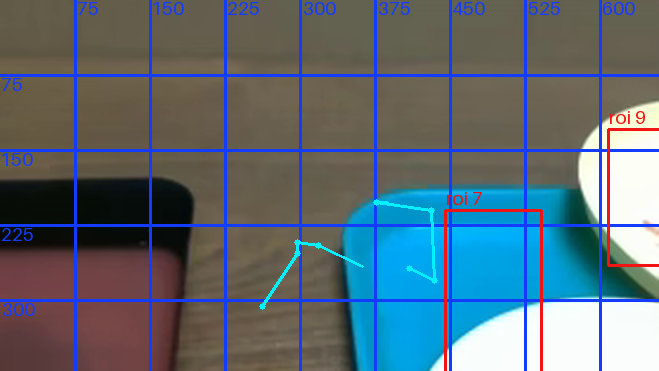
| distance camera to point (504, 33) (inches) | 24.2 |
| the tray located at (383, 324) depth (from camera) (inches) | 13.7 |
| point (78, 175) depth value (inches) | 17.7 |
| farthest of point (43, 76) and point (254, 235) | point (43, 76) |
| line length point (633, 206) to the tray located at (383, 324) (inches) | 6.2 |
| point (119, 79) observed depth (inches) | 22.3 |
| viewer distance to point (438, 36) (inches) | 24.2 |
